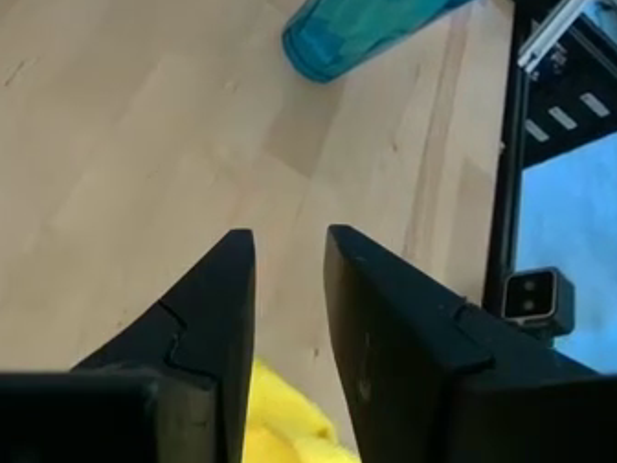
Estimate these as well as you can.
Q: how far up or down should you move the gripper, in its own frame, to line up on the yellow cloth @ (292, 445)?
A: down by 20.4 centimeters
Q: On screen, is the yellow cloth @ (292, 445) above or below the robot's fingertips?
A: below
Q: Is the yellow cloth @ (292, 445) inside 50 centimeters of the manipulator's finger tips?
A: yes
